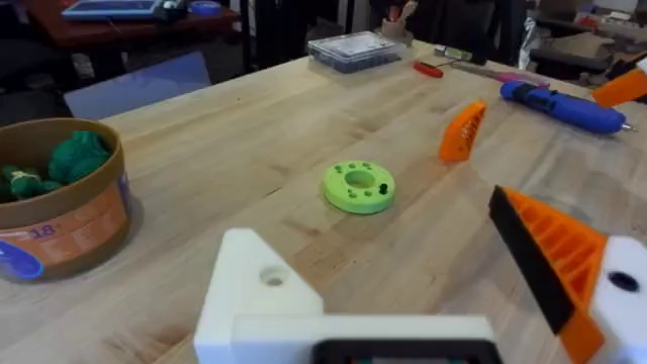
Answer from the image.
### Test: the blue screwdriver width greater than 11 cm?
No

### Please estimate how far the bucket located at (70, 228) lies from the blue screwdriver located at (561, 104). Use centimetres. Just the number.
74.9

